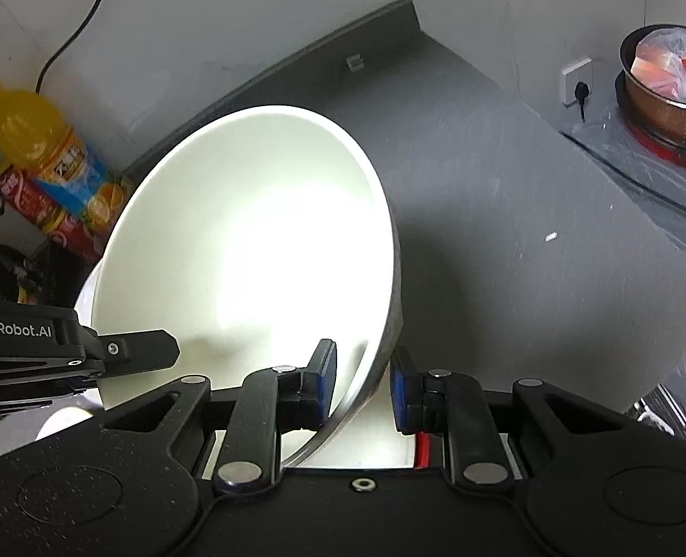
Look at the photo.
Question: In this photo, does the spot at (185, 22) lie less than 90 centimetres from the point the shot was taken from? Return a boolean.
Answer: True

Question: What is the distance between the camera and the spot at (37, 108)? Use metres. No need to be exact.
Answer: Around 0.33 metres.

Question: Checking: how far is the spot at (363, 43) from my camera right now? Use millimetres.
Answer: Around 471 millimetres.

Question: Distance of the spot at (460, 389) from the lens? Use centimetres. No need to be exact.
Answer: Around 9 centimetres.

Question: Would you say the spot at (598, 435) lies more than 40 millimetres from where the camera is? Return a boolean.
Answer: True

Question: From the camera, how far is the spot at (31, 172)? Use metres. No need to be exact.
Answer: Around 0.36 metres.

